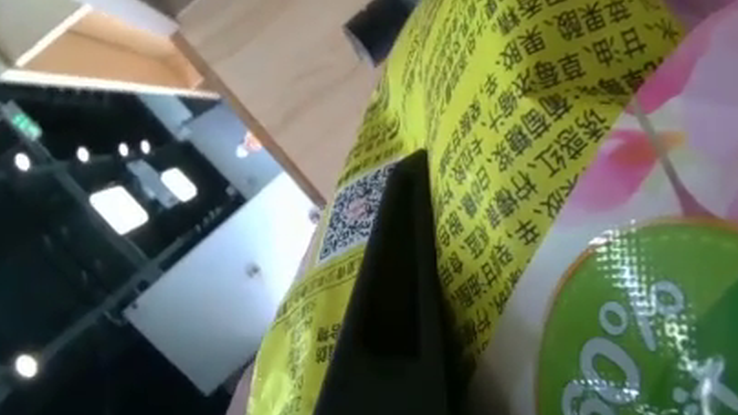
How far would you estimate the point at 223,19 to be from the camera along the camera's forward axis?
73.8 cm

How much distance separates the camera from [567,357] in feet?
0.229

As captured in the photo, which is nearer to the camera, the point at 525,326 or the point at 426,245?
the point at 525,326

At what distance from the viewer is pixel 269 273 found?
4.700 meters

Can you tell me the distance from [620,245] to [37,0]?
815 mm

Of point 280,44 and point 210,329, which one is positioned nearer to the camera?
point 280,44

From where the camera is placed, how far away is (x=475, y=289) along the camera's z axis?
0.085 m

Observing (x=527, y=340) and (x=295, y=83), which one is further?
(x=295, y=83)

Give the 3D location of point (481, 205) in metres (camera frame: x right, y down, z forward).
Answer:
(0.017, 0.000, 0.087)

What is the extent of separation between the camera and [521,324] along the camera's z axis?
76 mm

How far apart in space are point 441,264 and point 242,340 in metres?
4.886

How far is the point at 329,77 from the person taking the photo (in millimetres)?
767

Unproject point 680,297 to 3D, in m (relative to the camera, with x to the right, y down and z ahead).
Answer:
(0.033, 0.009, 0.060)

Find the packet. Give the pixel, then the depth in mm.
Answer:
[700,212], 60 mm

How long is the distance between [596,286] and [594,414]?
0.015 meters

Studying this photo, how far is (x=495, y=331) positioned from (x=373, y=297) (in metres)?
0.021

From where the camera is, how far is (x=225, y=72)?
0.756 m

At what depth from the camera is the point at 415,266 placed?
0.096m
